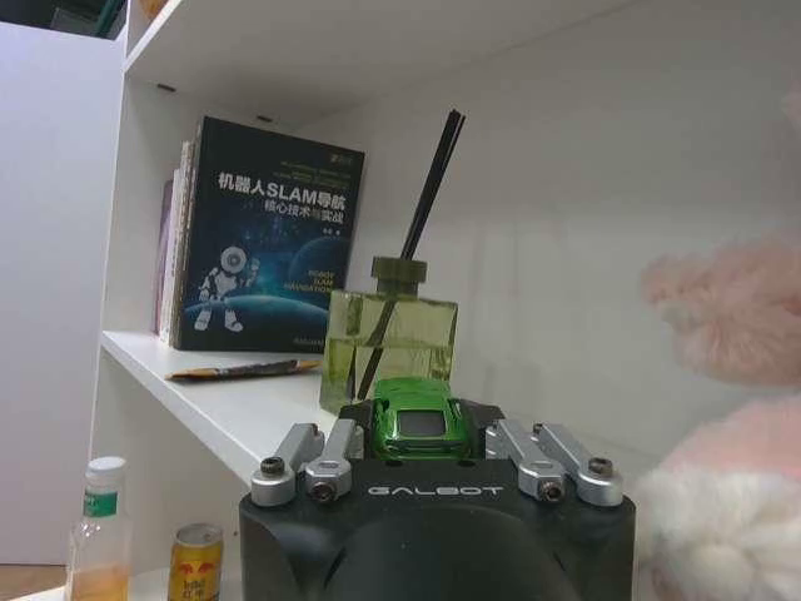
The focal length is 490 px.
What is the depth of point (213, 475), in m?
0.746
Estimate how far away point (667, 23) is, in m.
0.337
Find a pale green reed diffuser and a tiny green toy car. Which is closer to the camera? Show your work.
Pale green reed diffuser: pixel (389, 331), depth: about 34.8 cm
Tiny green toy car: pixel (421, 420), depth: about 19.3 cm
Comparison: 19.3 < 34.8
Closer to the camera: tiny green toy car
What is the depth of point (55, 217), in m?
1.723
